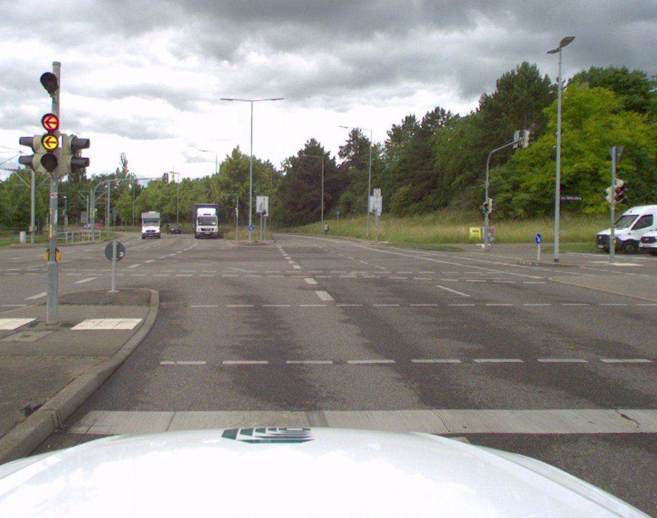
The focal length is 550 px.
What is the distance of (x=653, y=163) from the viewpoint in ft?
163

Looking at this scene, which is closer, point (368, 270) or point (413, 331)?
point (413, 331)

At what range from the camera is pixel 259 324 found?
27.2 feet

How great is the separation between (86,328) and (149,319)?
1157 millimetres

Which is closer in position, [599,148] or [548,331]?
[548,331]

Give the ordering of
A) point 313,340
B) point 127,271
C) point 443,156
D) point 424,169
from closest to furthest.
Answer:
1. point 313,340
2. point 127,271
3. point 443,156
4. point 424,169

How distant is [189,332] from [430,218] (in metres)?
57.4

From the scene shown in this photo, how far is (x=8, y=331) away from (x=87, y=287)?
17.5 feet

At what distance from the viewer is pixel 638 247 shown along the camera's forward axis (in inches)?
1218

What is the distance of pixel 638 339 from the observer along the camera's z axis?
7.65m

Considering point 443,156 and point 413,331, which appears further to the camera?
point 443,156

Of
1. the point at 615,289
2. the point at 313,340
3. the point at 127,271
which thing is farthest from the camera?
the point at 127,271

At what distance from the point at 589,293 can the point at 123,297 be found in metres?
9.62

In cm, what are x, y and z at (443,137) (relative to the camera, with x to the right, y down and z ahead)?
(1248, -1359, 6287)

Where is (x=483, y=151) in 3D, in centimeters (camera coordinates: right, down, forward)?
(1470, -1057, 5539)

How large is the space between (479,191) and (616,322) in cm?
5430

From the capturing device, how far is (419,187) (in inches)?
2795

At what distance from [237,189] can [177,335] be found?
54700 mm

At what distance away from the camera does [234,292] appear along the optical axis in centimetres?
1191

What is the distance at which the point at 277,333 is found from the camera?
7.67 metres

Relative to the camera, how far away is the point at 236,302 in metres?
10.5

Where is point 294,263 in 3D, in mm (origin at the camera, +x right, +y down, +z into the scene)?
(-1494, 168, 21441)

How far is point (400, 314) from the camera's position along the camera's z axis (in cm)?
932
